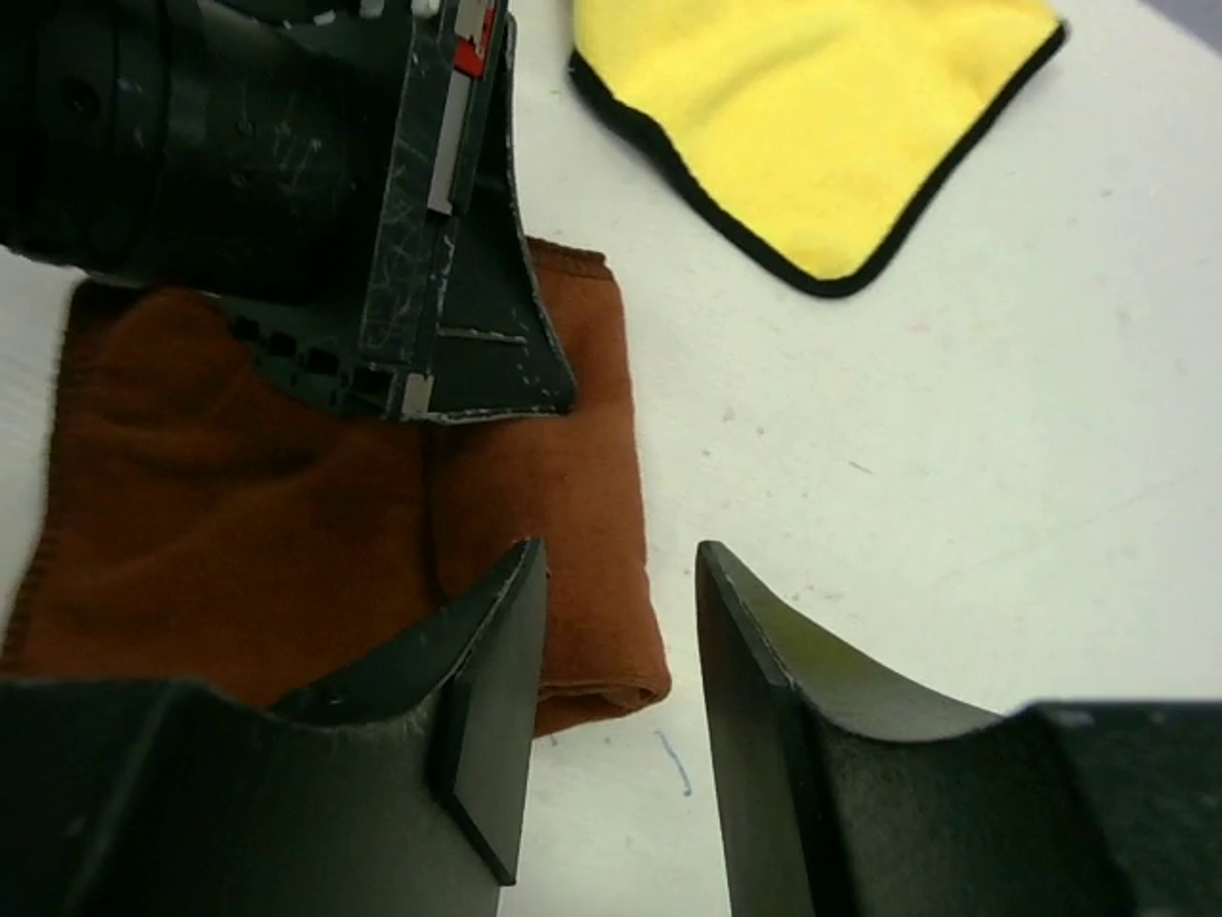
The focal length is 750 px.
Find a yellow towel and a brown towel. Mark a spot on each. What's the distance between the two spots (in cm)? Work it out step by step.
Yellow towel: pixel (808, 123), depth ≈ 36.5 cm
Brown towel: pixel (239, 535), depth ≈ 21.8 cm
Gap across the image ≈ 27.7 cm
Depth gap = 36.5 − 21.8 = 14.7 cm
Straight-line distance = √(gap across the image² + depth gap²) = √(27.7² + 14.7²) = 31.4 cm
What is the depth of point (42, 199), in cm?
12.1
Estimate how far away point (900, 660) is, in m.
0.30
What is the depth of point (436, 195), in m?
0.16
